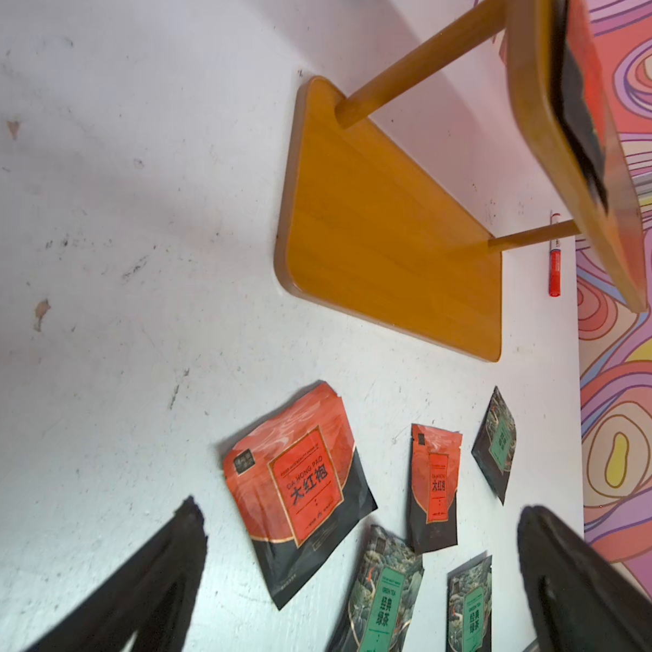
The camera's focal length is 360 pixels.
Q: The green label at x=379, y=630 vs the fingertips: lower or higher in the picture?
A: Lower.
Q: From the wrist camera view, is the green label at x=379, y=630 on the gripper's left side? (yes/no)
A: No.
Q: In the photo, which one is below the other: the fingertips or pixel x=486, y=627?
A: Pixel x=486, y=627.
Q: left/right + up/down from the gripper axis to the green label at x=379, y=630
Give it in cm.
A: right by 1.2, down by 18.7
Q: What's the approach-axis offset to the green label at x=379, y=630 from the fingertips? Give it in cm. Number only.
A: 6.3
